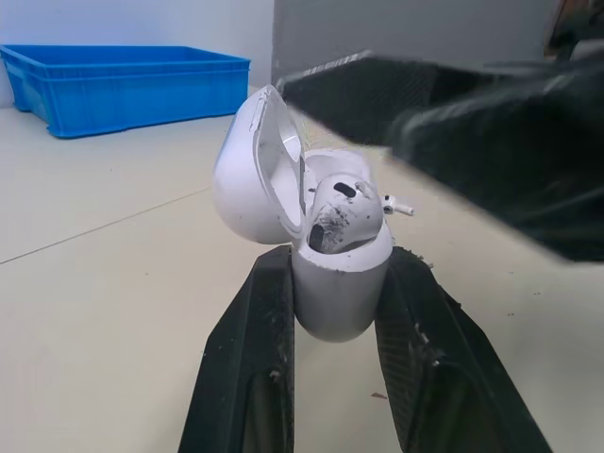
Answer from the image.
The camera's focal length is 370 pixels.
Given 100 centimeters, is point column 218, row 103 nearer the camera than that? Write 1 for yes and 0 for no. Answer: 1
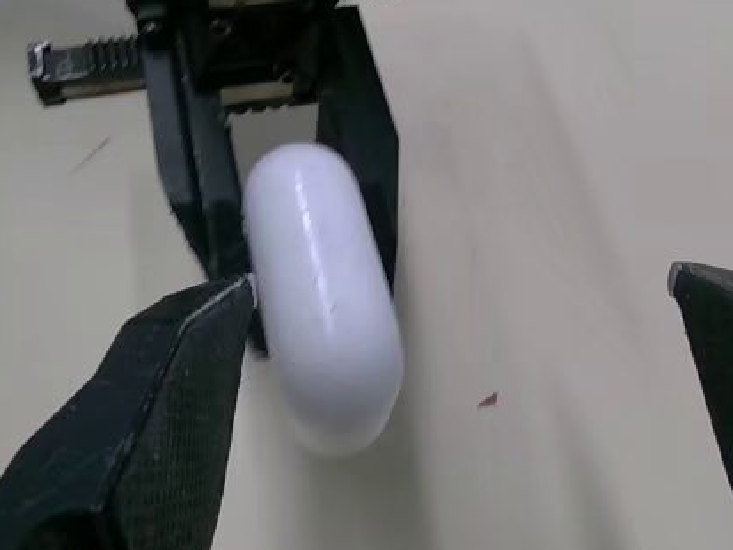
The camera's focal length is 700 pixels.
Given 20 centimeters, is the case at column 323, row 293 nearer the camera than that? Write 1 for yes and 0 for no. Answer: 1
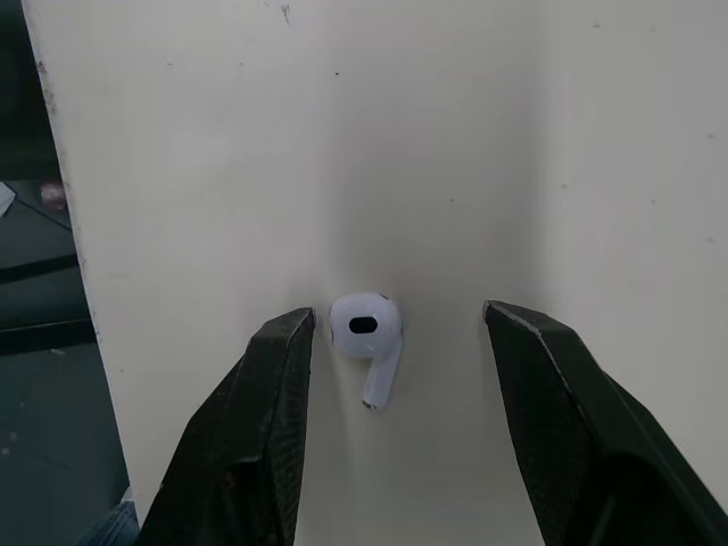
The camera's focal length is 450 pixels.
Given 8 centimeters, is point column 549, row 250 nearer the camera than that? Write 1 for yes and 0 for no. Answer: 0
